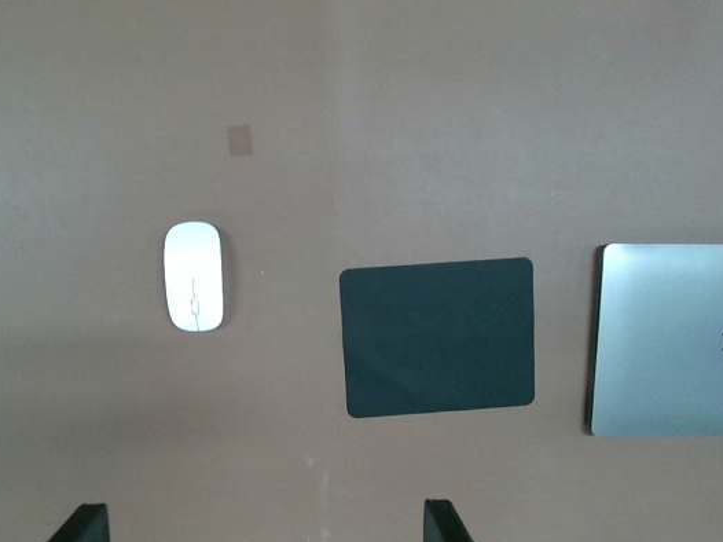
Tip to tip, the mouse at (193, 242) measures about 11.3 centimetres.
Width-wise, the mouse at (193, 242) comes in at 5.9 centimetres.
